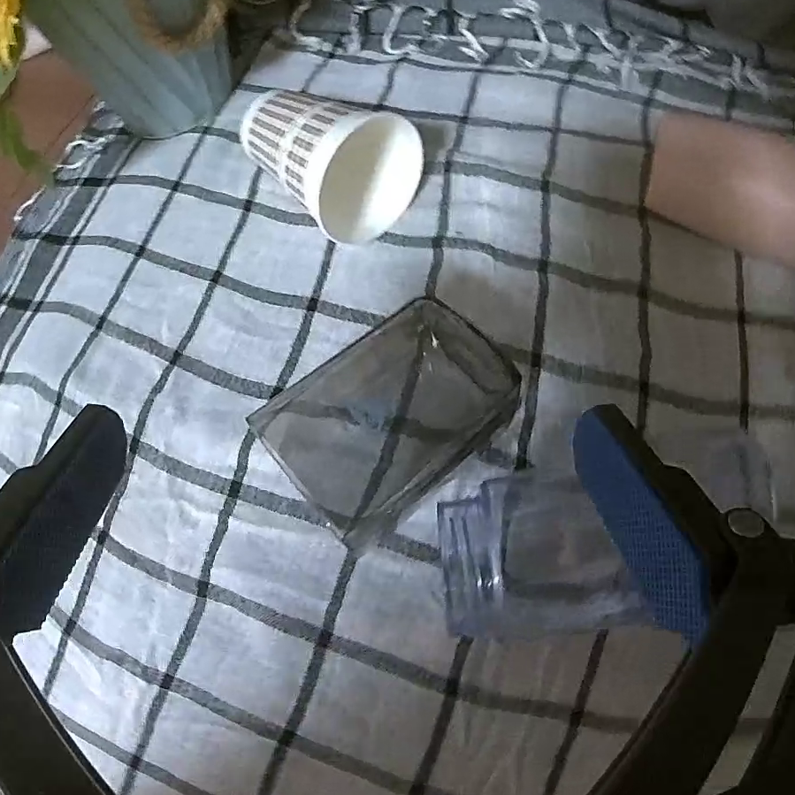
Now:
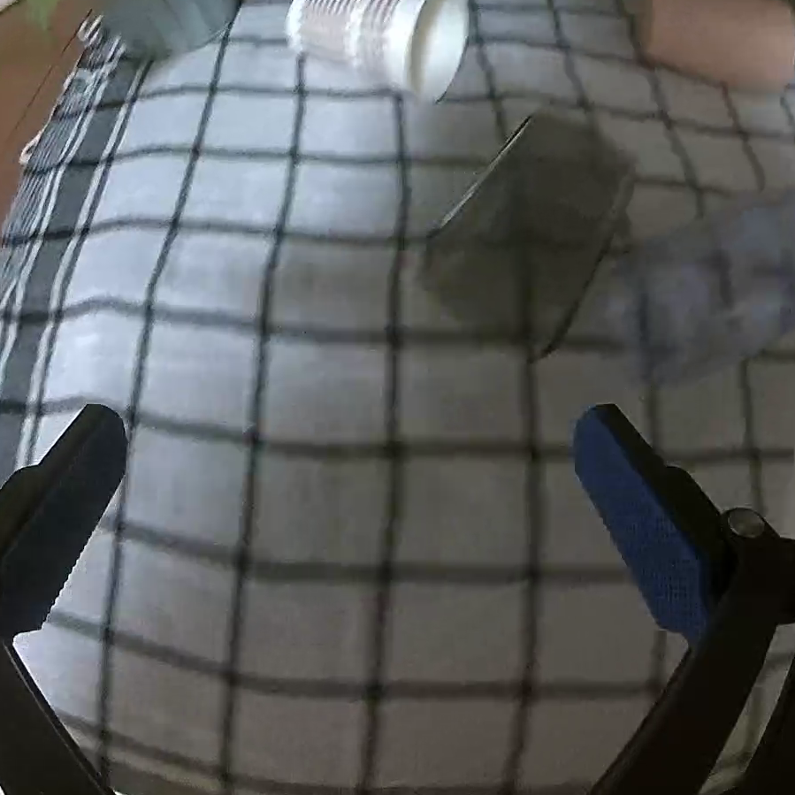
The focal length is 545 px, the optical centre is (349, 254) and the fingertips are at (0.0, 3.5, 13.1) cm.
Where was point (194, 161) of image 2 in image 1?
[136, 261]
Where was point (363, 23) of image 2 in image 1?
[290, 151]
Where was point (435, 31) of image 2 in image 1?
[384, 159]
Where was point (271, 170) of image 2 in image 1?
[192, 287]
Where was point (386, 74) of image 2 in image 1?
[308, 208]
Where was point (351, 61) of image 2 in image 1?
[286, 185]
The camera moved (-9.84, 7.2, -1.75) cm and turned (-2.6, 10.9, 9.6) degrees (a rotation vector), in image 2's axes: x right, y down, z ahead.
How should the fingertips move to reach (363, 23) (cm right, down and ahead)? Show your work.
Match in image 1: (290, 151)
Lens distortion: small
Without the rotation = (290, 151) rotated by (2.6, -10.9, -9.6) degrees = (161, 141)
Shift in x = 161 - 363 = -202 px
Pixels from centre = 161 - 349 = -188 px
Depth = (focal length * move right - pixels from centre * move ahead) / shift = (545 * (-9.84) - (-188) * (-1.75)) / (-202) = (-5362.8 - 329) / (-202) = -5691.8 / (-202) = 28.2 cm
Right of the camera ~ 0.7 cm
Down from the camera ~ -12.8 cm
Offset = (right, down, depth) - fingertips = (0.7, -12.8, 28.2) - (0.0, 3.5, 13.1) = (0.7, -16.3, 15.1) cm
Is that point where the fingertips would close? no
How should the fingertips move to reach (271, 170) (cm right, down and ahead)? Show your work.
Match in image 1: (192, 287)
Lens distortion: small
Without the rotation = (192, 287) rotated by (2.6, -10.9, -9.6) degrees = (79, 301)
Shift in x = 79 - 271 = -192 px
Pixels from centre = 79 - 349 = -270 px
Depth = (focal length * move right - pixels from centre * move ahead) / shift = (545 * (-9.84) - (-270) * (-1.75)) / (-192) = (-5362.8 - 472.5) / (-192) = -5835.3 / (-192) = 30.4 cm
Right of the camera ~ -4.5 cm
Down from the camera ~ -4.8 cm
Offset = (right, down, depth) - fingertips = (-4.5, -4.8, 30.4) - (0.0, 3.5, 13.1) = (-4.5, -8.3, 17.3) cm
Is that point where the fingertips would close? no
